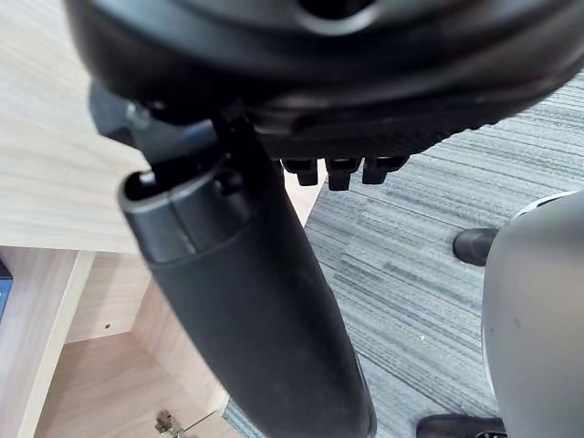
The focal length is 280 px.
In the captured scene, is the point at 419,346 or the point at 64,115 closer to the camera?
the point at 64,115

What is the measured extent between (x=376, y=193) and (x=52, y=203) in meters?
0.56

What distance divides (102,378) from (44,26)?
2.359 feet

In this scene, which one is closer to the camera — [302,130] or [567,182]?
[302,130]

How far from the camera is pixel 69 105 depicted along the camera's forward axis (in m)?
0.21

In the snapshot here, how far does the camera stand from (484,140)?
548 millimetres

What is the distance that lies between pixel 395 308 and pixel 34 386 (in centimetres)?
57.5

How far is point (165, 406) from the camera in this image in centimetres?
62.9

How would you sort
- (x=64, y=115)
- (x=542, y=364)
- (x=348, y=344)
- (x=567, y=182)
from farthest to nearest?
(x=567, y=182) > (x=64, y=115) > (x=542, y=364) > (x=348, y=344)

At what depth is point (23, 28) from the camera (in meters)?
0.17

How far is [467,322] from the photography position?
524 millimetres

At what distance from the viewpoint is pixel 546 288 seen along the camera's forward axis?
0.354 feet

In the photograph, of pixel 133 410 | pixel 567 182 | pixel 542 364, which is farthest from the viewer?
pixel 133 410

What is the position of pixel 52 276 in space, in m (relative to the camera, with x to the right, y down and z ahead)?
(-0.278, 0.062, 0.311)

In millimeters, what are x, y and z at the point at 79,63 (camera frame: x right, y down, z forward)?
(-166, -121, 208)

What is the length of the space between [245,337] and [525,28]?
69 mm

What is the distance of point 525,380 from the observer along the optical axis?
108 mm

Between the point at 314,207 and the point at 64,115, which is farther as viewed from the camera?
the point at 314,207

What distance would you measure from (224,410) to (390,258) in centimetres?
57.2

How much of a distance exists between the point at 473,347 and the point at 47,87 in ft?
2.25

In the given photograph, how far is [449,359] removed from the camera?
53.0 cm

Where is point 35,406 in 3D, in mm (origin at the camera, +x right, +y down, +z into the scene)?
(-308, 216, 314)

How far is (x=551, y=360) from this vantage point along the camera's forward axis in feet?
0.33
